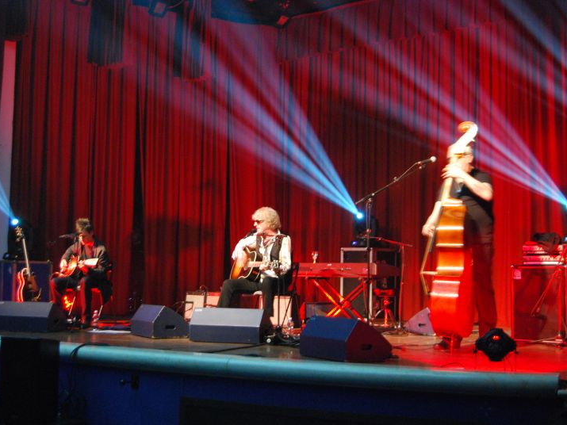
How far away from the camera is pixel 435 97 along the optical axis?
842cm

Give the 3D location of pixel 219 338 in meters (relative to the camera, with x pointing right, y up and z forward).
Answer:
(-0.44, -0.87, 4.58)

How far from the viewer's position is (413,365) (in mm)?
3421

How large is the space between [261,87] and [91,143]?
2.50 m

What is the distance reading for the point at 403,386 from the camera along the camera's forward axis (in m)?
3.11

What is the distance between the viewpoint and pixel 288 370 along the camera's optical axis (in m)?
3.35

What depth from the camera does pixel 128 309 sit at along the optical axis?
29.4ft

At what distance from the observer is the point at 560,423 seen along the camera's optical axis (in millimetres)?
2753

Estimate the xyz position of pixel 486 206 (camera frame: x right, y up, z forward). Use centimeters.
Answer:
(135, 4, 446)

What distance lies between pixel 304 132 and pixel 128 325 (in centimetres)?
408

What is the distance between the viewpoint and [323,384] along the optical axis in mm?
3305

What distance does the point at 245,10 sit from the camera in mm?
9447

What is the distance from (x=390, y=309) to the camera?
791cm

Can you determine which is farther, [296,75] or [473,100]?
[296,75]

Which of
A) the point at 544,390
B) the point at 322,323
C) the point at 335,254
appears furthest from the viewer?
the point at 335,254

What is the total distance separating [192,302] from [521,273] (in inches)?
157

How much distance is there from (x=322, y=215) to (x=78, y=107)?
363 cm

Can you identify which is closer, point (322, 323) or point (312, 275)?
point (322, 323)

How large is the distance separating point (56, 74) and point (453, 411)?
7.52 m

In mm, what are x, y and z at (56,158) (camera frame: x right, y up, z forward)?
(-3021, 713, 8885)

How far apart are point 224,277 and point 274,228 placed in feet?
11.8

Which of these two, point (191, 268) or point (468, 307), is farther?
point (191, 268)

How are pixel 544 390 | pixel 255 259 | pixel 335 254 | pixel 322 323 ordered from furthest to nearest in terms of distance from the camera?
pixel 335 254, pixel 255 259, pixel 322 323, pixel 544 390
